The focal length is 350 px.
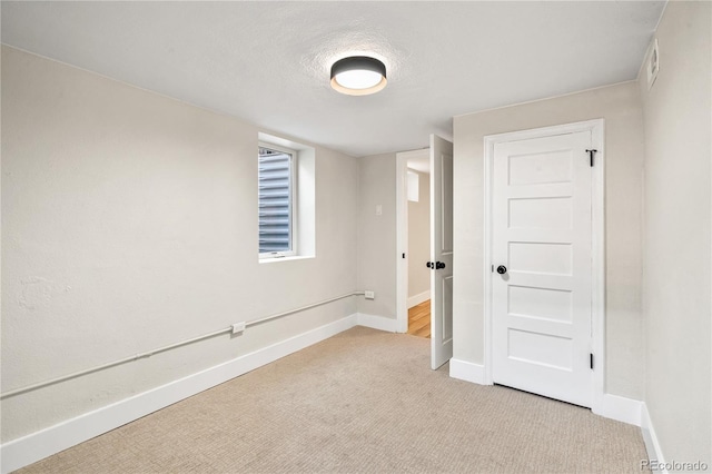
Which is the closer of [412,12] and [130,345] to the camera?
[412,12]

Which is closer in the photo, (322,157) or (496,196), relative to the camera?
(496,196)

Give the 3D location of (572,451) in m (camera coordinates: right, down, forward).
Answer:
(1.21, 1.20, 1.94)

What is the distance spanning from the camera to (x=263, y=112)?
2.79 metres

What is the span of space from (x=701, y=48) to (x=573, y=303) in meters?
1.71

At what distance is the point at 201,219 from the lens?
8.91 ft

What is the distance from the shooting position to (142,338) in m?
2.34

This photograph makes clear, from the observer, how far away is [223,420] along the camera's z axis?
2.28 meters

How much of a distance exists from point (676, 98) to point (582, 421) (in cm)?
195

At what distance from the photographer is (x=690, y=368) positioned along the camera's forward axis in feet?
4.26

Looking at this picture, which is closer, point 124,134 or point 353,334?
point 124,134

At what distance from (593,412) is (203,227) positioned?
10.2 feet

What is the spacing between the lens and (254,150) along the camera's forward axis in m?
3.14

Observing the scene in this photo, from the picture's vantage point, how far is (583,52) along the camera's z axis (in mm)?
1870

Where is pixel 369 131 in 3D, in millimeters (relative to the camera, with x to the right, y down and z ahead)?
(134, -1010, 3322)

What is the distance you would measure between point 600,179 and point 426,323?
2.88 metres

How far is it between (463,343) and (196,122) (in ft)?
9.06

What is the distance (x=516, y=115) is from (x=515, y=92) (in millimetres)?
258

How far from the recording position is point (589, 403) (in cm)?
238

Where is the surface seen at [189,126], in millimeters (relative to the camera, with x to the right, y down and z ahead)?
(-1255, -835, 2609)

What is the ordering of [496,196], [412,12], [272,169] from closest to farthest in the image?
[412,12] < [496,196] < [272,169]

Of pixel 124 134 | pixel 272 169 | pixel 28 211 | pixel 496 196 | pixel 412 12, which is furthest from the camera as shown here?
pixel 272 169

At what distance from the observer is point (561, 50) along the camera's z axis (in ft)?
6.05
